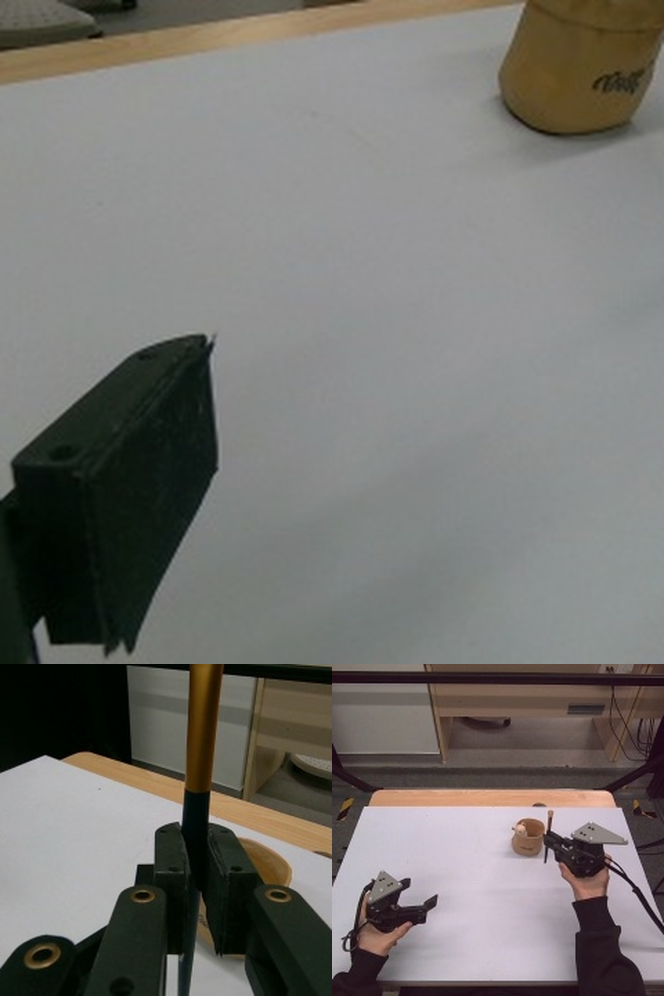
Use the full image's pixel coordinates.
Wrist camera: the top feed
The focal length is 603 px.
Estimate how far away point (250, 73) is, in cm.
36.5
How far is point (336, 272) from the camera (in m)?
0.250
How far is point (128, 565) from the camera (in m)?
0.070
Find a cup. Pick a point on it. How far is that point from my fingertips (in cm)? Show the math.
Where the fingertips would meet: at (435, 371), depth ≈ 11.4 cm
Cup: at (582, 67), depth ≈ 31.1 cm
Forward = object depth − fingertip depth = 31.1 − 11.4 = 19.7 cm
Right of the fingertips ≈ 9.3 cm
Down from the fingertips ≈ -14.5 cm
Total distance = √(forward² + right² + down²) = √(19.7² + 9.3² + (-14.5)²) = 26.2 cm
